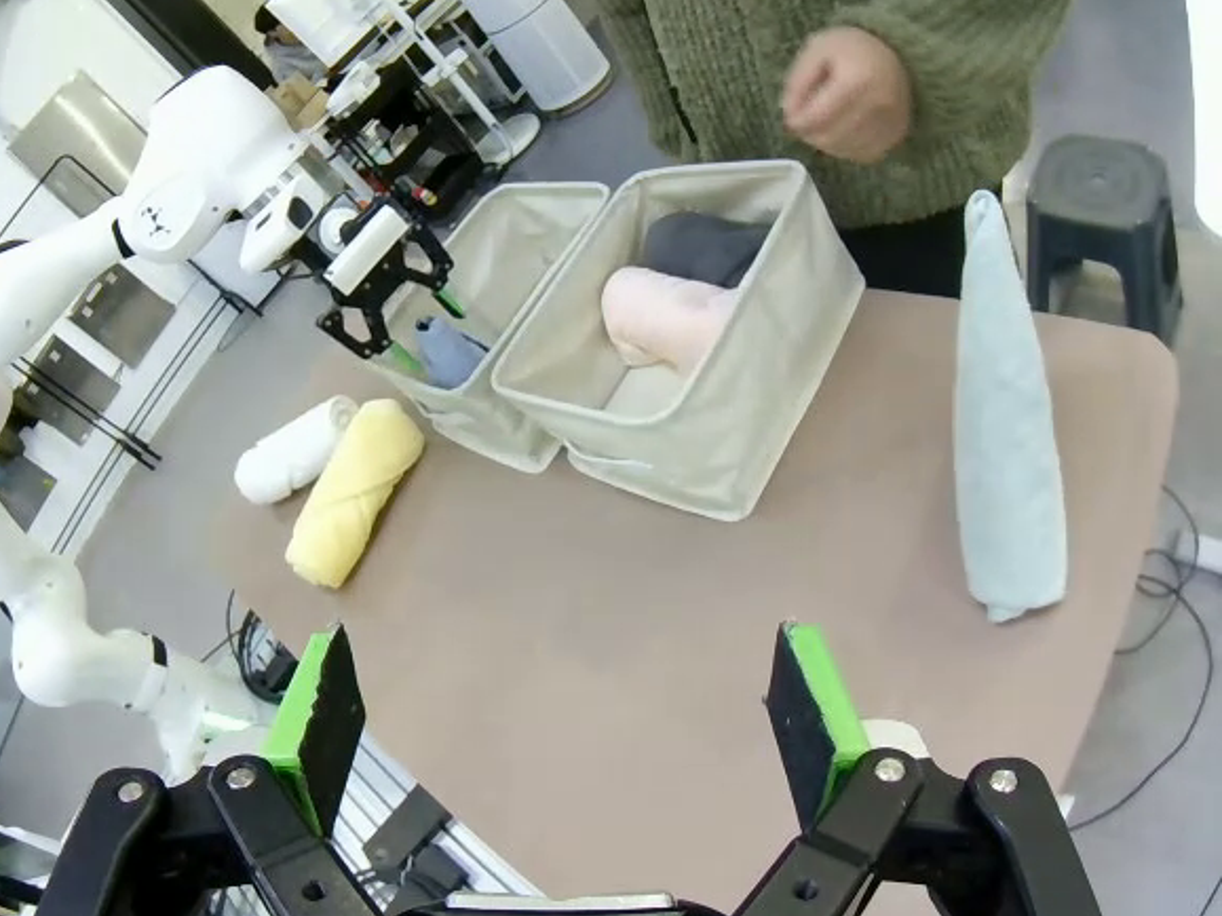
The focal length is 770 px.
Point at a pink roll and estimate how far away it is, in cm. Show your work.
Position in the image: (670, 319)
Edges: (654, 361), (674, 276)
Span in the image = √((674 - 654)² + (361 - 276)²) = 87 px
Actual span ≈ 8.3 cm
Depth = focal length × actual span / span in the image = 770 × 8.3 / 87 = 73.5 cm
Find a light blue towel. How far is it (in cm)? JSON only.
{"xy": [1007, 473], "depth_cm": 41.9}
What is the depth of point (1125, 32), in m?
1.70
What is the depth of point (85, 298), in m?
3.70
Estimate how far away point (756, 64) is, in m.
0.63
